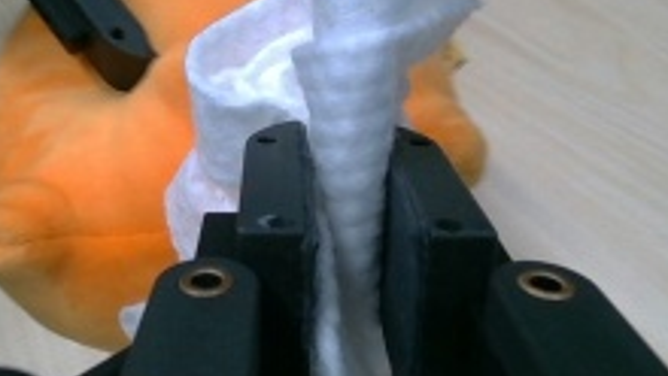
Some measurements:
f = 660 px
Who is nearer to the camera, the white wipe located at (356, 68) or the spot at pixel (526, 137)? the white wipe located at (356, 68)
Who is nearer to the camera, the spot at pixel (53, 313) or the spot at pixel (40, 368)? the spot at pixel (53, 313)
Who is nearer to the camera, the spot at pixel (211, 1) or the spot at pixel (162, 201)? the spot at pixel (162, 201)
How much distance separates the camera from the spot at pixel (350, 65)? 8.9 cm
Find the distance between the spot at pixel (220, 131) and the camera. 10.3 cm
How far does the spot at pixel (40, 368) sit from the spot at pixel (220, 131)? 12.8 cm
